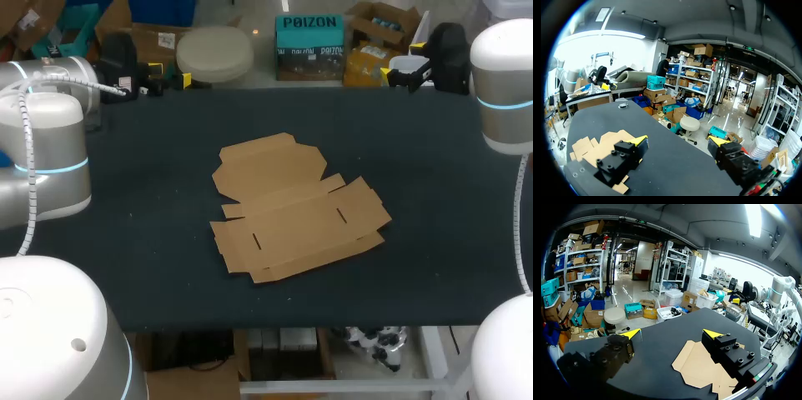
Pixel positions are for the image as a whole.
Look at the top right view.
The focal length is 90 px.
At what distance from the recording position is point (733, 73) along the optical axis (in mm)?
4627

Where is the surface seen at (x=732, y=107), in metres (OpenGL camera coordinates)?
(3.173, -0.149, -4.228)

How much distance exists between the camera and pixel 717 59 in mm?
1932

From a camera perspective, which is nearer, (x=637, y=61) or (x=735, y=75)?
(x=637, y=61)

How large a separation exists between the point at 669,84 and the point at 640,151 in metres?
3.210

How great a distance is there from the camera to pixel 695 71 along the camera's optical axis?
8.064 ft

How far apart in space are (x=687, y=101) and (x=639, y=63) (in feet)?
8.289

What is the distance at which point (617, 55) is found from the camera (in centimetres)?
212.5

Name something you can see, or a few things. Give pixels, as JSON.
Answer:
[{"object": "cardboard", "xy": [602, 143]}]

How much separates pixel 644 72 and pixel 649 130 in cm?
193.9

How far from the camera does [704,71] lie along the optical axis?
8.005 ft

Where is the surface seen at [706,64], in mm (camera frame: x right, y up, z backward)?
(848, 1145, -2166)

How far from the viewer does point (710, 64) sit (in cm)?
208.6

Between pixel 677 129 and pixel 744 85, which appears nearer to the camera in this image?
pixel 677 129

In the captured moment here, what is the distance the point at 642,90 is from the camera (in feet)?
7.258

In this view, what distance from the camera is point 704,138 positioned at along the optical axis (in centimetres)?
159.1

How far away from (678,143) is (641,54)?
3.647m

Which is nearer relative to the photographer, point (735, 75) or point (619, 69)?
point (619, 69)
